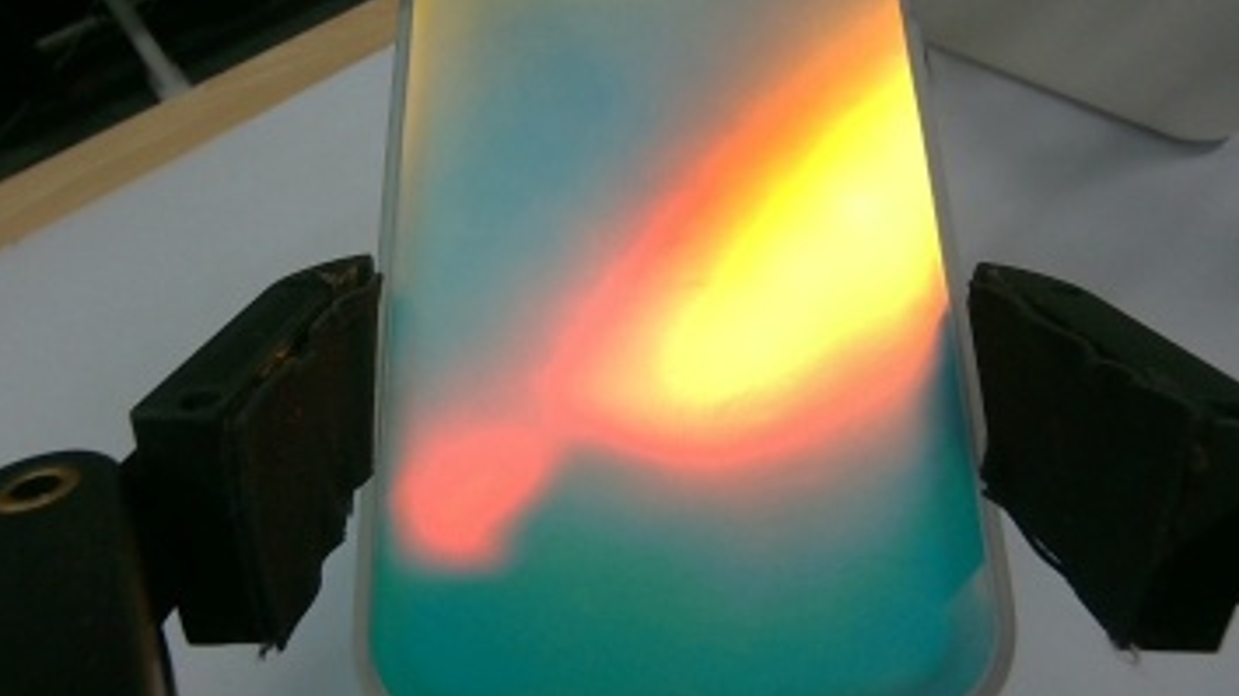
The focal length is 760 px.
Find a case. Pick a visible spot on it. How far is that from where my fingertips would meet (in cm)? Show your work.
Where the fingertips would meet: at (667, 324), depth ≈ 11.2 cm
Case: at (680, 299), depth ≈ 8.5 cm
Ahead = object depth − fingertip depth = 8.5 − 11.2 = -2.7 cm
Right of the fingertips ≈ -0.1 cm
Down from the fingertips ≈ -0.4 cm
Total distance = √(ahead² + right² + down²) = √((-2.7)² + (-0.1)² + (-0.4)²) = 2.7 cm
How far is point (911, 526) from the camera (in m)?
0.079
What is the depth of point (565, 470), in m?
0.081
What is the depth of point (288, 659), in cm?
20.7
